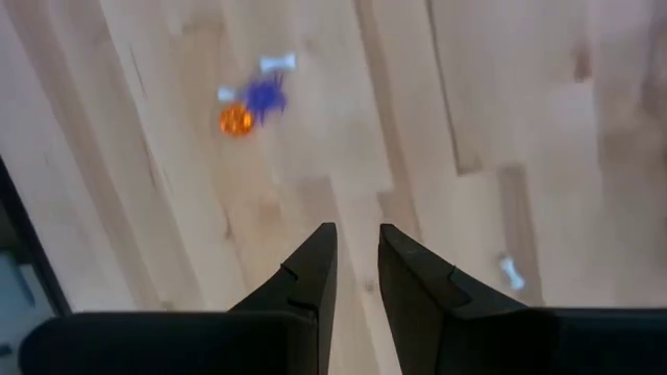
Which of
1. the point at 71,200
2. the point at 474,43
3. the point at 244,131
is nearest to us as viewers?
the point at 474,43

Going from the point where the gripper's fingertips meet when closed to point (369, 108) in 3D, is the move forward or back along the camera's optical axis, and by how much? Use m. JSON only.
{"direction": "forward", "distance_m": 0.121}

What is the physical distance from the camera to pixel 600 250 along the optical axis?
22.8 cm

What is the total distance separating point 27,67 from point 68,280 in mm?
187

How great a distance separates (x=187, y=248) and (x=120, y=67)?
0.489ft

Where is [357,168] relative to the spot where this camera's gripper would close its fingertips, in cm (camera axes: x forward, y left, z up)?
(13.2, -0.9, 3.0)

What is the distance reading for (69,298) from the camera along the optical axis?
1.029ft

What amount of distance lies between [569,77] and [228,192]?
24.4 centimetres

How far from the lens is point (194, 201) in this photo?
0.880ft

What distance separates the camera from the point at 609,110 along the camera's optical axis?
0.21 meters

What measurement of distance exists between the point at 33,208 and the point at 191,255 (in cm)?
15.1

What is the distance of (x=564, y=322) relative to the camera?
1.39 inches

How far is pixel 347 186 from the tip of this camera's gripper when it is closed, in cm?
13.7

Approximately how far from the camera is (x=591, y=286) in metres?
0.23

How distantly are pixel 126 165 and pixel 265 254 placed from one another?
0.436ft

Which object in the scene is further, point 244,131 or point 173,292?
point 173,292

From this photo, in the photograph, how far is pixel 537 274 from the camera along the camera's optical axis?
238 millimetres

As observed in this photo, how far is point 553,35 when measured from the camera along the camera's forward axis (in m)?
0.20

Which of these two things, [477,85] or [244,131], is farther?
[244,131]

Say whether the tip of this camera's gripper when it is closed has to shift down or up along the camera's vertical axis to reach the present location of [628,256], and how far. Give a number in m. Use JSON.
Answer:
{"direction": "down", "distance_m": 0.030}

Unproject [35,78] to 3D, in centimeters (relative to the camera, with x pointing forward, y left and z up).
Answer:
(26.4, 23.2, 8.4)

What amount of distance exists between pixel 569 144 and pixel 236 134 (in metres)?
0.23

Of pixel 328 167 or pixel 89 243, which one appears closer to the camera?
pixel 328 167

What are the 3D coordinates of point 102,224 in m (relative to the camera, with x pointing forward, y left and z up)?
(0.288, 0.195, -0.034)

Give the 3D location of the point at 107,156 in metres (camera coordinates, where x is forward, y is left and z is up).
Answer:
(0.271, 0.180, 0.023)

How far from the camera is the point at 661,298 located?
0.750 feet

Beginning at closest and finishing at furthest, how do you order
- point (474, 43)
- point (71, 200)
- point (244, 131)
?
point (474, 43), point (244, 131), point (71, 200)
